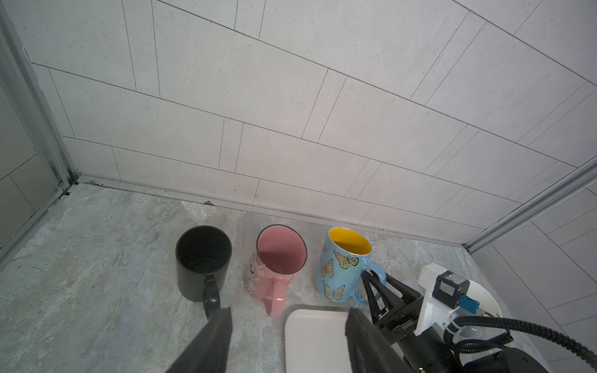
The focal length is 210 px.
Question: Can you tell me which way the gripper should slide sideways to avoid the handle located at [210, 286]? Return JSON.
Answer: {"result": "right"}

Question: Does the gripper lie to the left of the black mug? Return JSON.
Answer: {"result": false}

